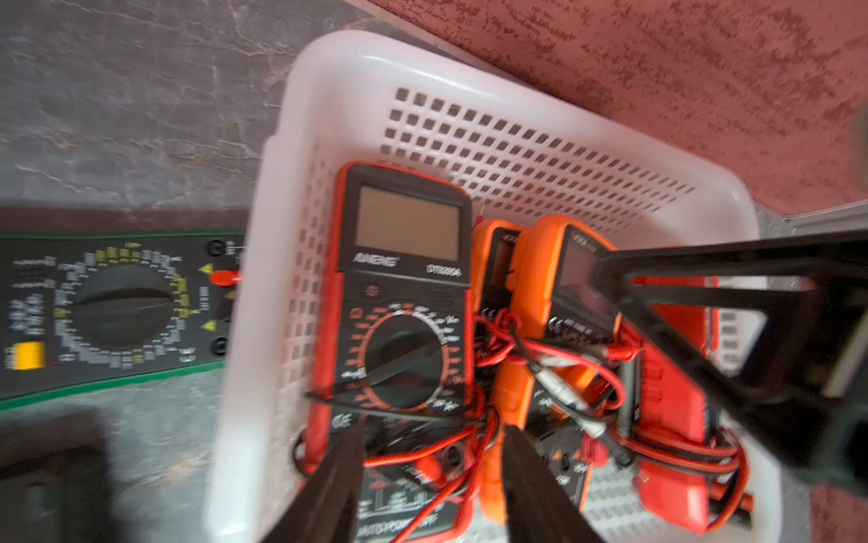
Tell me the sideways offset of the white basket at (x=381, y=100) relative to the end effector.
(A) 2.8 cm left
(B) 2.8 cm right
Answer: (A) 2.8 cm left
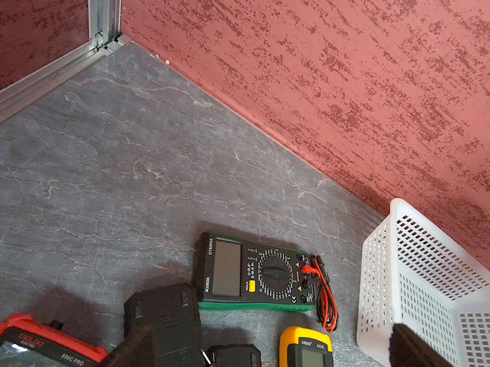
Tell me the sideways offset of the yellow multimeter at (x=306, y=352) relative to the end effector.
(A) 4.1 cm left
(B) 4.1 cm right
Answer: (B) 4.1 cm right
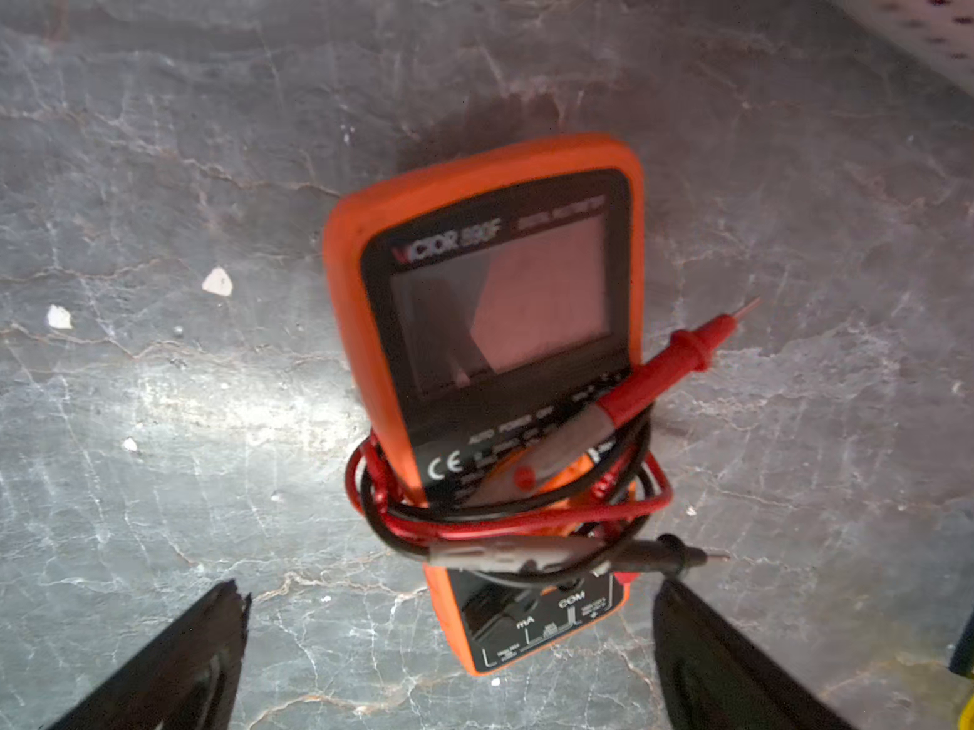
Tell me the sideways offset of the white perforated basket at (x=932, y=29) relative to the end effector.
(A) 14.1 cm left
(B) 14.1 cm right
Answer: (B) 14.1 cm right
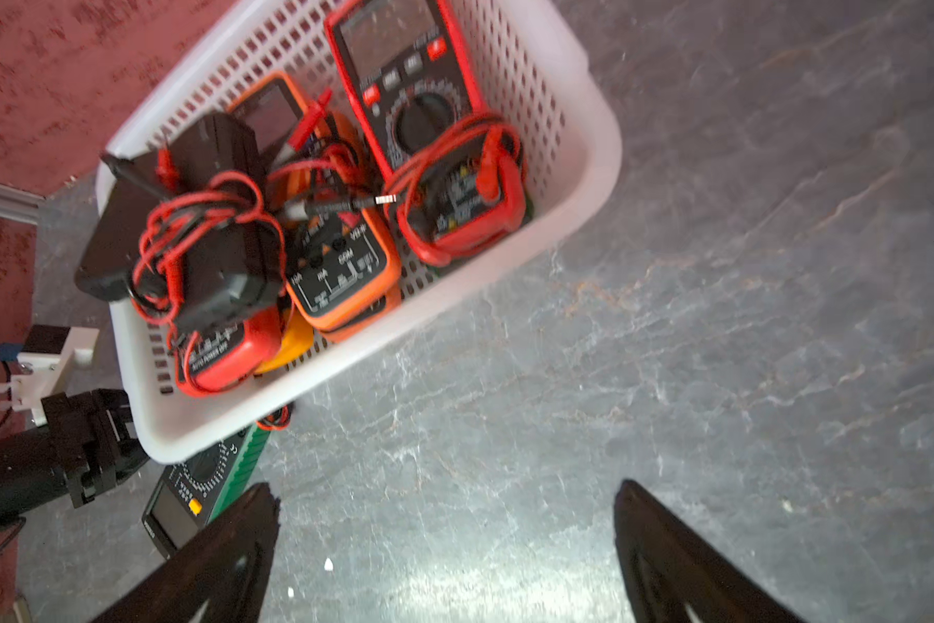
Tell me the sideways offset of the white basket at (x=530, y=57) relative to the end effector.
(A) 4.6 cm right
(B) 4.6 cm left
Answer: (A) 4.6 cm right
